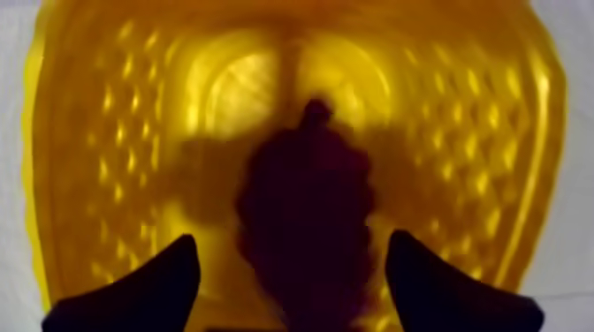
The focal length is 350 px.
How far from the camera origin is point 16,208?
0.586 feet

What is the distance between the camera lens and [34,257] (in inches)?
7.42

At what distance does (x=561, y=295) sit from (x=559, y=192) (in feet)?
0.38

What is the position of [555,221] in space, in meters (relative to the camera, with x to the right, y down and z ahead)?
(0.200, 0.043, 0.221)

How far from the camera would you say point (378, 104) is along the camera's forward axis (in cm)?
17.8

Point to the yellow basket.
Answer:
(106,159)

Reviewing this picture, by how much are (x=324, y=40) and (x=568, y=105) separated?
0.628 feet

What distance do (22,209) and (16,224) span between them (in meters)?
0.01

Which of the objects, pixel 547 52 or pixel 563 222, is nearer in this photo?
pixel 547 52

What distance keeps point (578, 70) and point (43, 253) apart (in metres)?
0.42

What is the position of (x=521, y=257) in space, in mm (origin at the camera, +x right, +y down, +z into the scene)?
(168, 70, 224)

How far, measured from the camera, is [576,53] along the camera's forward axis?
0.19 meters

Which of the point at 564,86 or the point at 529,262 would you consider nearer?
the point at 564,86

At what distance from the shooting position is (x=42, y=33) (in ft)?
0.51

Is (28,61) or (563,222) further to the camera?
(563,222)

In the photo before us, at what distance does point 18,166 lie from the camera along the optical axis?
0.567ft

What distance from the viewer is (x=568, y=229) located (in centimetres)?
22.5

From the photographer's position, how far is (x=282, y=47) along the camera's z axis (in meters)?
0.17
